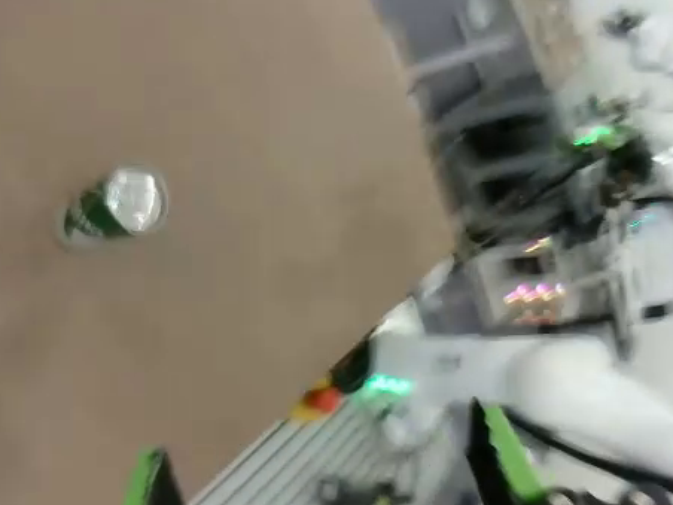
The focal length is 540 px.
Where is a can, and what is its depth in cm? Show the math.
Location: (127, 206)
Opposite edges: (105, 176), (118, 238)
Apparent size = √((118 - 105)² + (238 - 176)²) = 63 px
Real size ≈ 4.8 cm
Distance = focal length × real size / apparent size = 540 × 4.8 / 63 = 41.1 cm
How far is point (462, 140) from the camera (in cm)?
290.6
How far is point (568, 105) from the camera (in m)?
2.085
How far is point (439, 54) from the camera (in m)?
2.881
